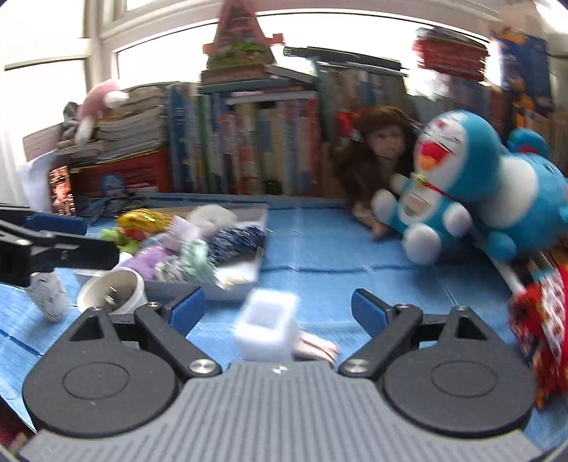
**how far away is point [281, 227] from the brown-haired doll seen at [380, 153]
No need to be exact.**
About 9 inches

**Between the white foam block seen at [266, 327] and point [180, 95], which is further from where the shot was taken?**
Point [180, 95]

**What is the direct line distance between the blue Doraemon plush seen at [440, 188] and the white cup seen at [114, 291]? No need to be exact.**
About 17 inches

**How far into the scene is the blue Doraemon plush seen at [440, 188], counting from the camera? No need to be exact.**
About 13 inches

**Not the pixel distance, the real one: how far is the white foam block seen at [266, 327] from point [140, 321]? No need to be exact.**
About 7 inches

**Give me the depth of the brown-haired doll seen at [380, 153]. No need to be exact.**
About 18 inches

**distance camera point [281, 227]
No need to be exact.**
About 19 inches

